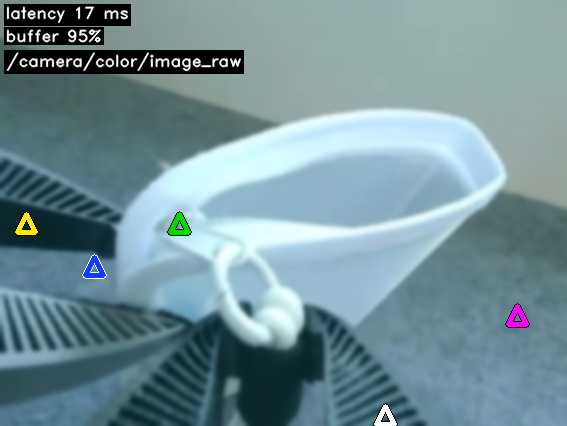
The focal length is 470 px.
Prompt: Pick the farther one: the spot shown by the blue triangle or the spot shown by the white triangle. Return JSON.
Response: {"result": "spot shown by the blue triangle"}

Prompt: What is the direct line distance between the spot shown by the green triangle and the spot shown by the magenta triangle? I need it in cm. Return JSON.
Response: {"result_cm": 32.4}

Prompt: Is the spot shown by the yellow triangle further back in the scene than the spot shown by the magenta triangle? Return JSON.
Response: {"result": false}

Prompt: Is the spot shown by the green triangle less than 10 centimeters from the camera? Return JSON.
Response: {"result": false}

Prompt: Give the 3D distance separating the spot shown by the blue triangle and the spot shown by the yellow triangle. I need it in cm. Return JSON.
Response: {"result_cm": 22.8}

